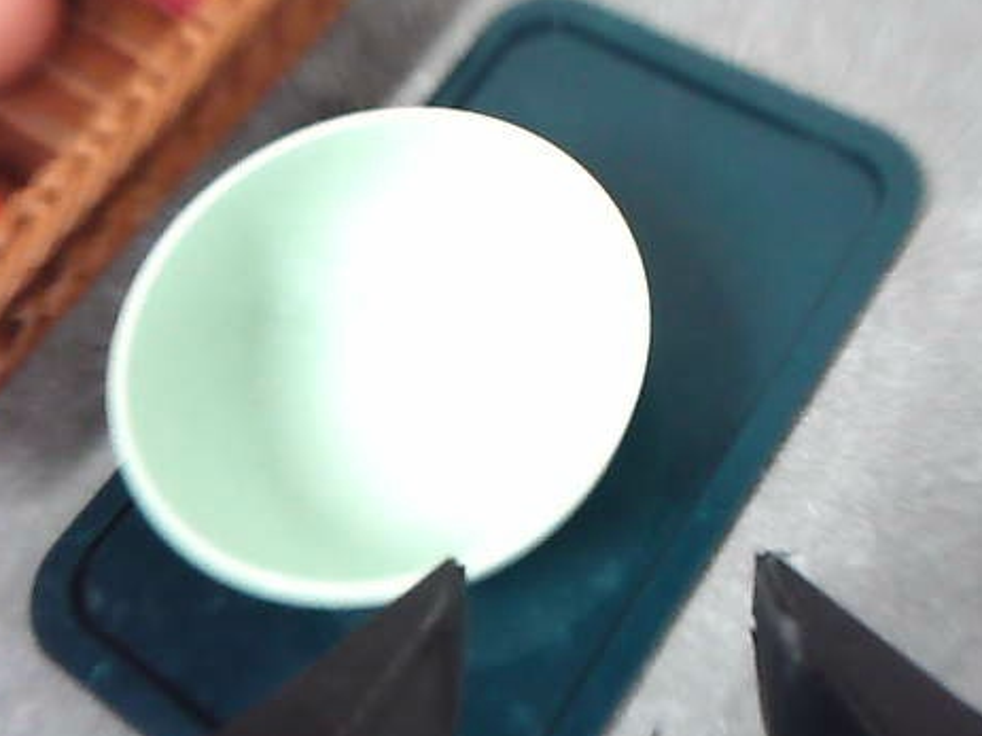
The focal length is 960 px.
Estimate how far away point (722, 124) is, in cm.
32.0
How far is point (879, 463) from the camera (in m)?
0.274
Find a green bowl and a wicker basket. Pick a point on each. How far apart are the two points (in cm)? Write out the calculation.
Green bowl: pixel (382, 340), depth ≈ 28.7 cm
Wicker basket: pixel (143, 90), depth ≈ 27.0 cm
Difference across the image ≈ 9.4 cm
Depth difference = 28.7 − 27.0 = 1.7 cm
Straight-line distance = √(difference across the image² + depth difference²) = √(9.4² + 1.7²) = 9.6 cm
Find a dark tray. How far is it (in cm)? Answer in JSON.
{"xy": [768, 206], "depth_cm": 30.6}
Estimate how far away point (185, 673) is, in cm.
26.6
